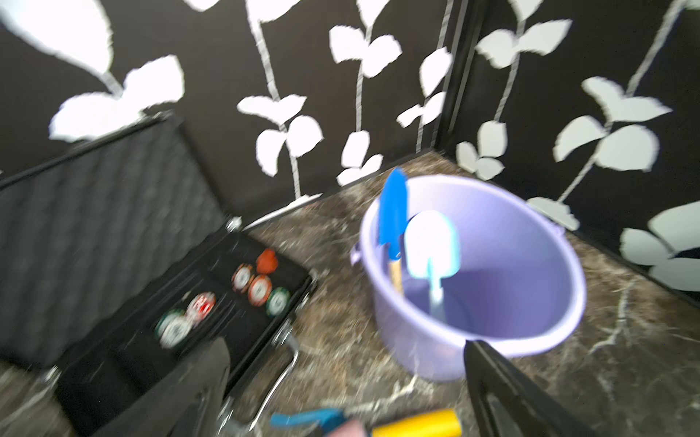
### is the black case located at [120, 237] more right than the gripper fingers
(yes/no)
no

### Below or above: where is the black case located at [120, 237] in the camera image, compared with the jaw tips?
above

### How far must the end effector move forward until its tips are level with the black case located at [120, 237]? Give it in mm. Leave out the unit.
227

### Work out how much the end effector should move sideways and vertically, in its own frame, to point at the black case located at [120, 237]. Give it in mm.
left 311 and down 96

